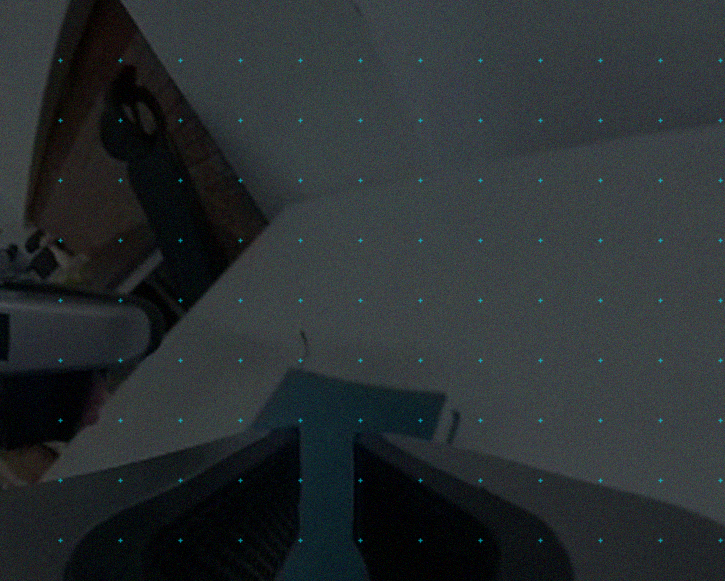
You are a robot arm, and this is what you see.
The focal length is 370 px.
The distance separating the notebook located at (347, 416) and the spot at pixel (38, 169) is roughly 286 centimeters.
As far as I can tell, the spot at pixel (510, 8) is 33 centimeters from the camera.
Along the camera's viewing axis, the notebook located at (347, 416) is 24 centimeters out.
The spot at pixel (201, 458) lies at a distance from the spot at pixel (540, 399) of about 18 centimeters.
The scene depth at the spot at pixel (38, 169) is 189 centimeters.
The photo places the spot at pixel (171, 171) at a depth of 62 centimeters.
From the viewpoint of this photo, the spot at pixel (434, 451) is 10 centimeters away.
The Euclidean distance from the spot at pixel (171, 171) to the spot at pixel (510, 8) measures 61 centimeters.
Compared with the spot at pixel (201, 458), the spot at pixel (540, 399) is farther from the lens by 11 centimeters.
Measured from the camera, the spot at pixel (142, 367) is 44 centimeters away.
